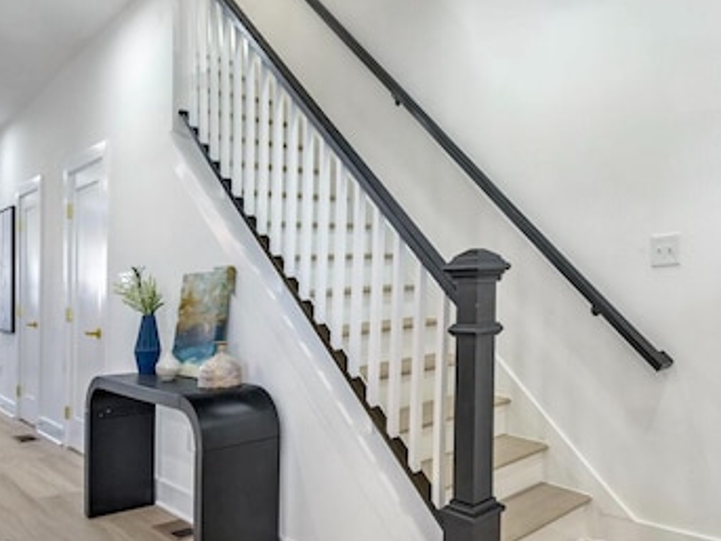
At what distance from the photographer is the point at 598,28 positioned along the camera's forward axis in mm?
2547

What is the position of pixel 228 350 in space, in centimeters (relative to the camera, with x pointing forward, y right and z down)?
(303, -58, 37)

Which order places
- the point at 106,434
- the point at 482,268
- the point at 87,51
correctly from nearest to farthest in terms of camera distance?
the point at 482,268, the point at 106,434, the point at 87,51

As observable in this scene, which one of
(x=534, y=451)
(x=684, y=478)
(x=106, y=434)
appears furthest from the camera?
(x=106, y=434)

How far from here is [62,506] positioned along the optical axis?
353 cm

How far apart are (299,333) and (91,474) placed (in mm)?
1553

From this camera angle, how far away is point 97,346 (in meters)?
4.55

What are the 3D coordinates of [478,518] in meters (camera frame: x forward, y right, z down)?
(1.76, 0.34, 0.71)

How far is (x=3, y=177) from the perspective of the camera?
7.04 metres

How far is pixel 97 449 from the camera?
342 cm

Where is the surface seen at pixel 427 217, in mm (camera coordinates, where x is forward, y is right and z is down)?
(3357, 379, -282)

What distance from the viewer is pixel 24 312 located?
6.26 m

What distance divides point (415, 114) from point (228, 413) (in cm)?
175

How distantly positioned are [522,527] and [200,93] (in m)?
2.62

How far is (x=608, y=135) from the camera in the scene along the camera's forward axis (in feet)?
8.21

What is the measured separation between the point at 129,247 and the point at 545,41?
2.71 meters

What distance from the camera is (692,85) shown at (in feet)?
7.30

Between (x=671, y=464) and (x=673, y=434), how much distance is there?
0.37 feet

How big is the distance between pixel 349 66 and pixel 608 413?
8.48 ft

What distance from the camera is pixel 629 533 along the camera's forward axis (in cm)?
236

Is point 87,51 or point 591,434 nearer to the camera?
point 591,434

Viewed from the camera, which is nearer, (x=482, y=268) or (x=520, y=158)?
(x=482, y=268)

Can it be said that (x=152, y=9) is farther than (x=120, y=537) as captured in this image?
Yes
